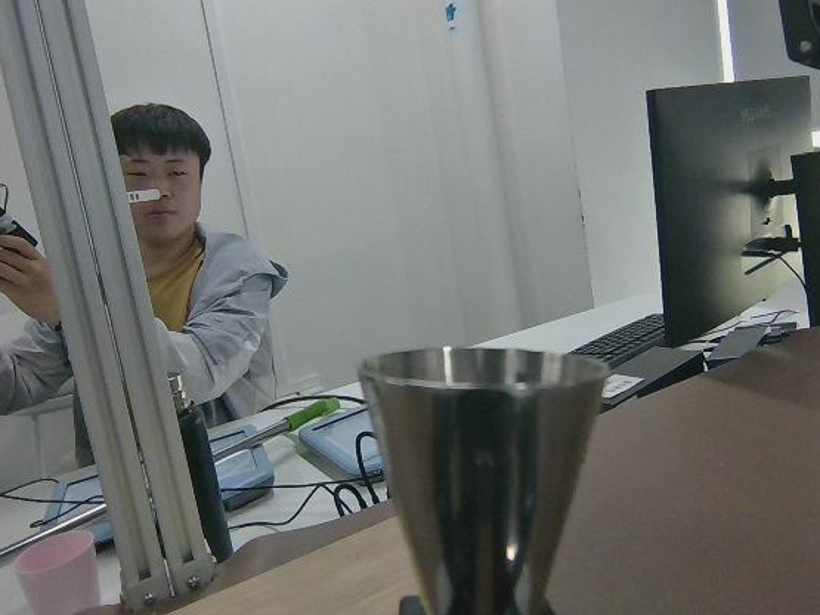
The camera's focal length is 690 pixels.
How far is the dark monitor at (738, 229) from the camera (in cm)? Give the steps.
Physical span ≈ 31.4 cm
Edge pixels: (727, 83), (745, 309)
Span in the image = √((745 − 727)² + (309 − 83)²) = 227 px
Depth = focal length × physical span / span in the image = 690 × 31.4 / 227 = 95.4 cm
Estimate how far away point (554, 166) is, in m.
2.363
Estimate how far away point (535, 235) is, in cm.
251.9
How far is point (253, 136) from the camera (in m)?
2.475
